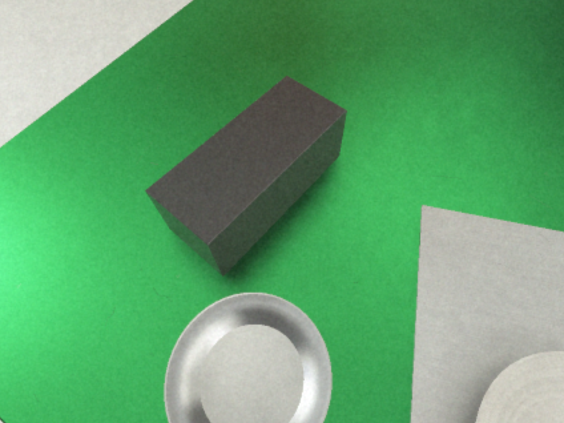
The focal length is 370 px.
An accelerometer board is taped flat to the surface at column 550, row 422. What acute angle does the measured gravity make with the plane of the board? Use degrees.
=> 90
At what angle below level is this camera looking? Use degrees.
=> 61
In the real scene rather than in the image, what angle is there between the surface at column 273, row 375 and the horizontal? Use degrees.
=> 0
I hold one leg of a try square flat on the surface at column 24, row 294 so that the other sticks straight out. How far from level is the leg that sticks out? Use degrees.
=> 90
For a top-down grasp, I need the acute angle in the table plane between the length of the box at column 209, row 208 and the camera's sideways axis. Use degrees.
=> 49
